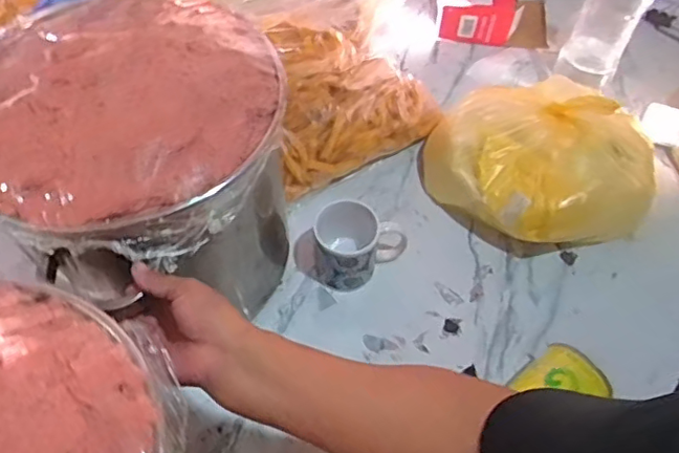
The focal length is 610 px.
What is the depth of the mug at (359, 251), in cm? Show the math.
Edges: (313, 245), (406, 245)
True size ≈ 11.8 cm
Apparent size = 406 - 313 = 93 px
Distance = focal length × true size / apparent size = 610 × 11.8 / 93 = 77.4 cm
